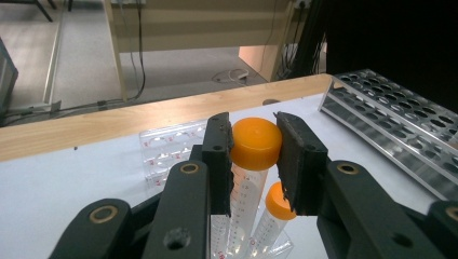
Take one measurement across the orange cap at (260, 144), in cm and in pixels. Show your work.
Actual span ≈ 2.0 cm
Opposite edges: (234, 144), (281, 144)
Span in pixels = 281 - 234 = 47 px
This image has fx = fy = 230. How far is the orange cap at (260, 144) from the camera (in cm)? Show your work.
Distance from the camera = focal length · actual span / span in pixels = 230 · 2.0 / 47 = 9.8 cm
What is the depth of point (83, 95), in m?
1.555
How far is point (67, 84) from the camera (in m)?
1.631
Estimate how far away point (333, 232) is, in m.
0.071
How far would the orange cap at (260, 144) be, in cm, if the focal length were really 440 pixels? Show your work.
Distance from the camera = focal length · actual span / span in pixels = 440 · 2.0 / 47 = 18.7 cm
